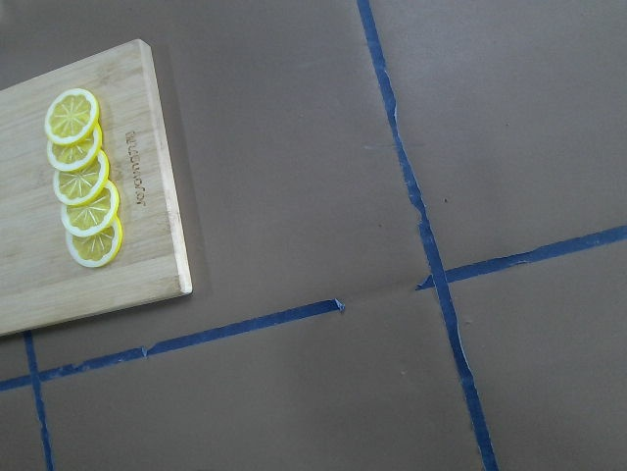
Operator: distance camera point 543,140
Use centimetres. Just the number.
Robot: 34.4
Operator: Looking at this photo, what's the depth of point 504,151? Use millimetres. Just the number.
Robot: 350
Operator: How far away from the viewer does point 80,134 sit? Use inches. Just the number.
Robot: 16.3
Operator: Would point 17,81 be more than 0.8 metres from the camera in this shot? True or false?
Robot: False.
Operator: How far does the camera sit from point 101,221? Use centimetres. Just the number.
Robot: 40.7
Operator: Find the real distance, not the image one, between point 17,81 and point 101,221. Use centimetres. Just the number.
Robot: 19.9
